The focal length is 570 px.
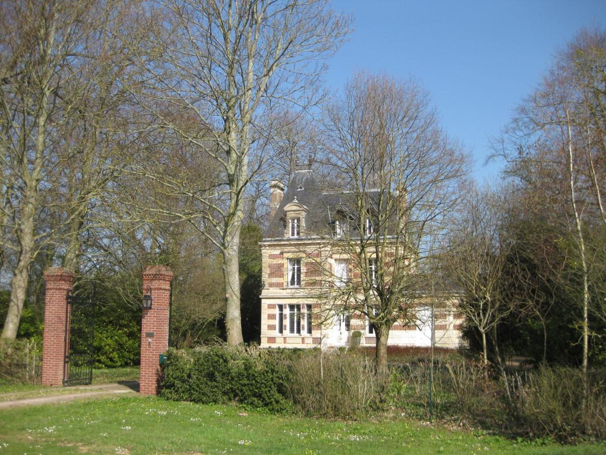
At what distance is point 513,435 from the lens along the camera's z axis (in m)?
10.3

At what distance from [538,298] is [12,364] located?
1532cm

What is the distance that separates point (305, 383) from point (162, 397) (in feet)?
12.6

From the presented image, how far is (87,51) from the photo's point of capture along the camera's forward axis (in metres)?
21.2

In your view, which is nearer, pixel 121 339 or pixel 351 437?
pixel 351 437

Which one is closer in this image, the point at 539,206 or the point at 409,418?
the point at 409,418

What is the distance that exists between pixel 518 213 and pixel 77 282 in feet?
50.1

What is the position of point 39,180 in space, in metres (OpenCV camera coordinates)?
(-9.21, -1.65, 19.73)

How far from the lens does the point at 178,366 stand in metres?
13.8

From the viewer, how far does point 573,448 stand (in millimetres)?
8734

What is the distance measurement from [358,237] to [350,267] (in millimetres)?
2074

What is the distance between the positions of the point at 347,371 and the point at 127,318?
49.8 feet

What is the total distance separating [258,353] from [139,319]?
42.6 ft

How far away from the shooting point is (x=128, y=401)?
13.1m

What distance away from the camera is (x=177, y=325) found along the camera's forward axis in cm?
2558

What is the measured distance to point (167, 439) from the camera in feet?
31.1

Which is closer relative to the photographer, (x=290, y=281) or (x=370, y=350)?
(x=370, y=350)

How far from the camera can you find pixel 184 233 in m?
23.1

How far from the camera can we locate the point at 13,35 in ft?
65.4

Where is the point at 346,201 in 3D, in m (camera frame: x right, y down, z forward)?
(1.42, -0.86, 18.66)

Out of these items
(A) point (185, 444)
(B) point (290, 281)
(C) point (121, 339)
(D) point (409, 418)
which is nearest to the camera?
(A) point (185, 444)

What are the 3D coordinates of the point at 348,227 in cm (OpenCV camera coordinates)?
(158, 1, 1952)

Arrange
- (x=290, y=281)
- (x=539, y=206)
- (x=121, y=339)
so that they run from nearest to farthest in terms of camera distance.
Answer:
(x=539, y=206), (x=121, y=339), (x=290, y=281)
